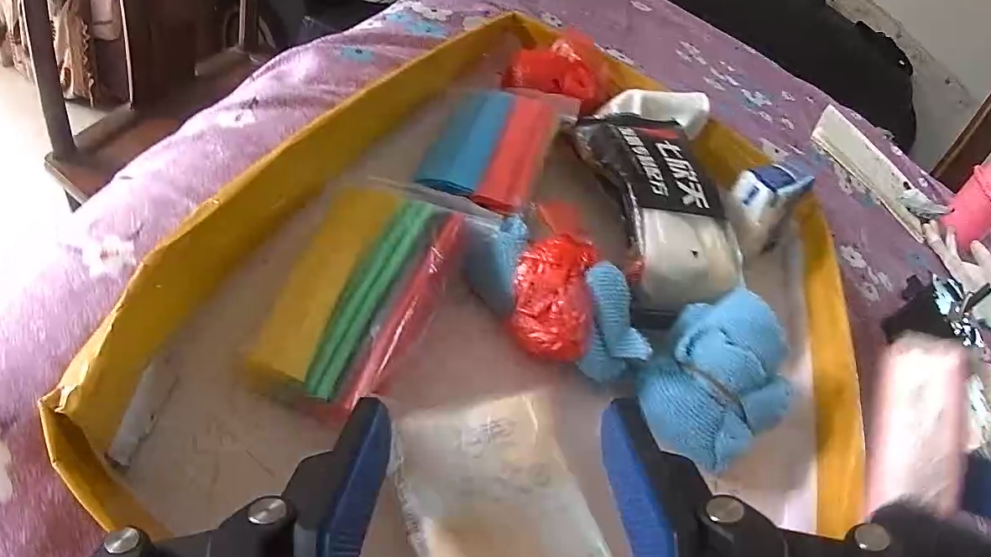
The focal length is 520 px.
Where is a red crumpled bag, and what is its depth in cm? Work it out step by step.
Position in the image: (551, 291)
Edges: (543, 361), (564, 231)
Span in the image = √((564 − 543)² + (361 − 231)²) = 132 px
Real span ≈ 4.5 cm
Depth = focal length × real span / span in the image = 520 × 4.5 / 132 = 17.7 cm
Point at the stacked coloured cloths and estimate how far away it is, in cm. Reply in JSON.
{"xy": [367, 299], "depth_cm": 14.6}
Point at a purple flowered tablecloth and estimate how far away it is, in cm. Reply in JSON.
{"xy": [81, 249], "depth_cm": 13.8}
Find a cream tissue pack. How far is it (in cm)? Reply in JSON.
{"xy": [509, 509], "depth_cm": 12.3}
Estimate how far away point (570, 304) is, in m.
0.165
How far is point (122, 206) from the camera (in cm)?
15.7
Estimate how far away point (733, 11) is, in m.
1.276
